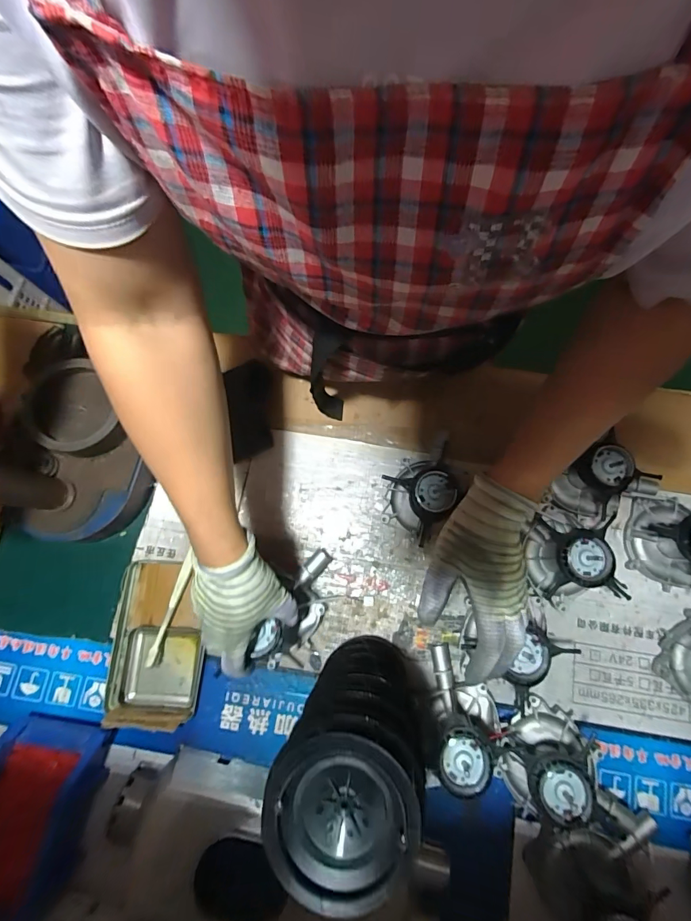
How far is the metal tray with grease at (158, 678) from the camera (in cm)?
52.1
